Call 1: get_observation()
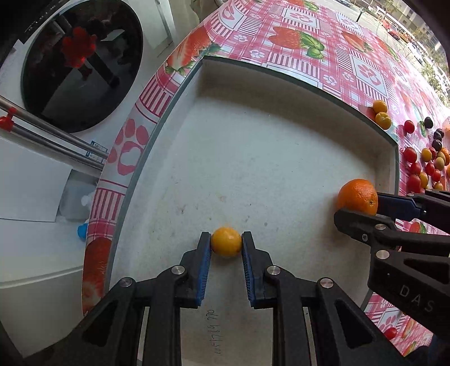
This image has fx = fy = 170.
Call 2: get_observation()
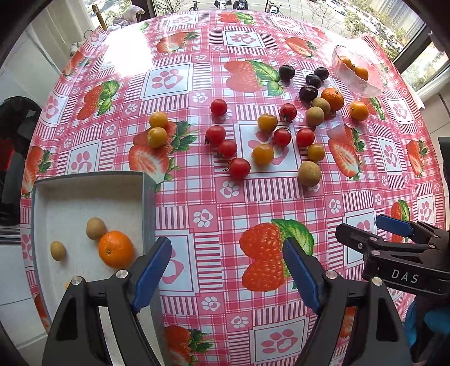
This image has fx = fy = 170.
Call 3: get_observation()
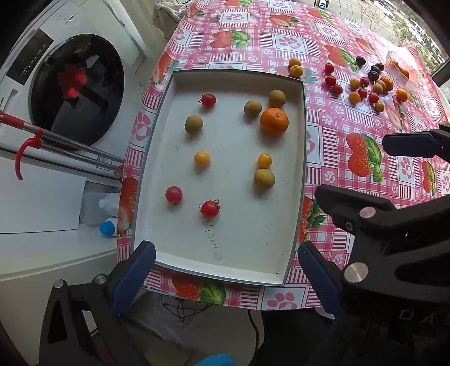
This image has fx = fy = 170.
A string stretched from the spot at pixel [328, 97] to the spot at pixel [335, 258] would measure 28.1 cm.
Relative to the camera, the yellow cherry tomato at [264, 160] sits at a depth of 22.9 cm.
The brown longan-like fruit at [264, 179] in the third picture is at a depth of 22.0 cm.
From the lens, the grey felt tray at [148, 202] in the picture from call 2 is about 16.1 cm away.
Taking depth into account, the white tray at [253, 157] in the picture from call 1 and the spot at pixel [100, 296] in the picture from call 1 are 20.4 cm apart.
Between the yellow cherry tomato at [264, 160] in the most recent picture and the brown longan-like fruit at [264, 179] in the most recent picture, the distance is 2.8 cm.
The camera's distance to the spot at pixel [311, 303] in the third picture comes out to 21.6 cm.
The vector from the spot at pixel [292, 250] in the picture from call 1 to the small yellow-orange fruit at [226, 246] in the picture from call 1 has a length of 6.1 cm.
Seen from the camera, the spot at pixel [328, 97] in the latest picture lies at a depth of 24.5 cm.
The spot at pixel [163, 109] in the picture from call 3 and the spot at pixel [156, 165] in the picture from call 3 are 9.4 cm apart.
